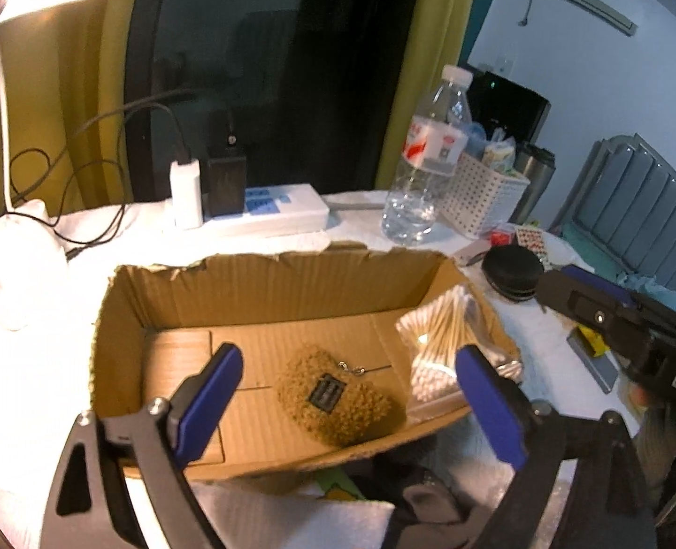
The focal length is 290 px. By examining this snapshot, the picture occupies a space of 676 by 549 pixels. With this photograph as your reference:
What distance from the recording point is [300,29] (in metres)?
0.57

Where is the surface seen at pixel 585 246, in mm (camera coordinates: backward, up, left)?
(-1307, 170, -1561)

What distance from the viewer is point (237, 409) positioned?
0.550 ft

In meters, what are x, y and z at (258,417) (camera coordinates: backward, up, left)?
(-0.168, -0.095, 0.053)

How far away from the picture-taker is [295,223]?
0.32 metres

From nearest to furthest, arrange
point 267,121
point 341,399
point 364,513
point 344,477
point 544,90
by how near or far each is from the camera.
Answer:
1. point 364,513
2. point 344,477
3. point 341,399
4. point 267,121
5. point 544,90

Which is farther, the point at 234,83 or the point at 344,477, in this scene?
the point at 234,83

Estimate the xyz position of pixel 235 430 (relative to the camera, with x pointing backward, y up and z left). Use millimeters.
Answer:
(-157, -101, 66)

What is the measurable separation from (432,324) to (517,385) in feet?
0.41

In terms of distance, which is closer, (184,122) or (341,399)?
(341,399)

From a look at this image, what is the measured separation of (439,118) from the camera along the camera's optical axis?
24.7 cm

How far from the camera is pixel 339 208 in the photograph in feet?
1.25

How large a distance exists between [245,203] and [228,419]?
0.740ft

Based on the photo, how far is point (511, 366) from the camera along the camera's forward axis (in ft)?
0.53

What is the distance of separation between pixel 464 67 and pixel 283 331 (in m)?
1.58

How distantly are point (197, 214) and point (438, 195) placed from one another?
261mm

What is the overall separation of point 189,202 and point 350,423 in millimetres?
229

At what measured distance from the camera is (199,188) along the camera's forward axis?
9.29 inches

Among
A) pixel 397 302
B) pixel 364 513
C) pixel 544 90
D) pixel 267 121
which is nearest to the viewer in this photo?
pixel 364 513

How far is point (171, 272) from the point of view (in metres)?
0.16

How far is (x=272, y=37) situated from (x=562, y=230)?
1.86 m

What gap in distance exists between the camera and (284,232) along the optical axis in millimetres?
313

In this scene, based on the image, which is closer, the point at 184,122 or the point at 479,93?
the point at 184,122
